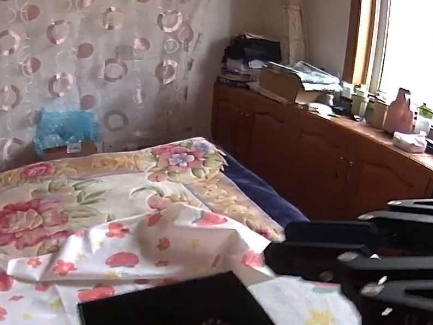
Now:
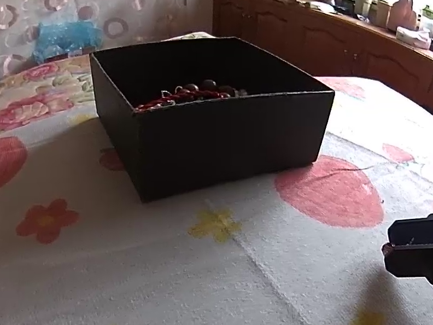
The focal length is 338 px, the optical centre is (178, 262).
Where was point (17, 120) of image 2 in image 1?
[10, 230]
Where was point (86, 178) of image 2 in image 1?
out of view
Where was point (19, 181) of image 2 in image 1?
out of view
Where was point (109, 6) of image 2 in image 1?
[111, 97]
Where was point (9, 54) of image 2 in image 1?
[10, 138]
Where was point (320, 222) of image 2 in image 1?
out of view
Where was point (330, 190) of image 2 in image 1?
out of view
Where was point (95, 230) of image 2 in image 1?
out of view
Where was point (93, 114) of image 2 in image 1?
out of view
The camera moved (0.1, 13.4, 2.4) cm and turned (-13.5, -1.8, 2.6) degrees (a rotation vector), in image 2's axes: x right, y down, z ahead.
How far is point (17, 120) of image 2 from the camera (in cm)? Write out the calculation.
Match in image 1: (10, 230)
Lens distortion: too large to triangulate
Depth: about 84.0 cm
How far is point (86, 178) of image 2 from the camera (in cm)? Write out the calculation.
Match in image 1: out of view, so can't triangulate
Depth: about 20.3 cm
